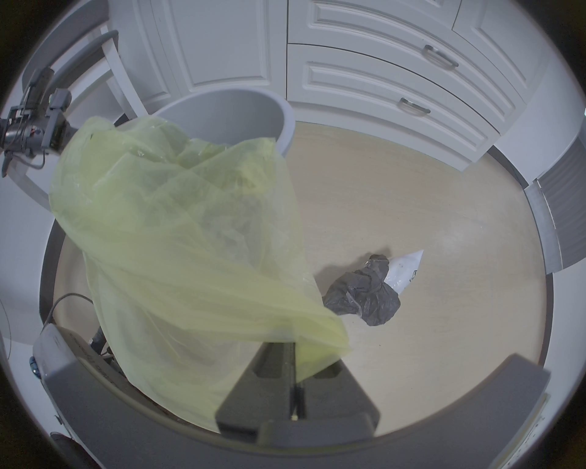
Depth reading at the point at (322, 223)? 350 mm from the camera.
What's the depth of the point at (311, 104) in this frame? It's 421 mm away.
If I'm looking through this camera, how far away is the point at (426, 315)? I'd say 275 mm.
Looking at this photo, what's the depth of the point at (431, 201)? The depth is 392 mm.
Depth reading at the point at (290, 160)? I'd estimate 417 mm.
Report the depth value at the point at (387, 186). That's 398 mm.
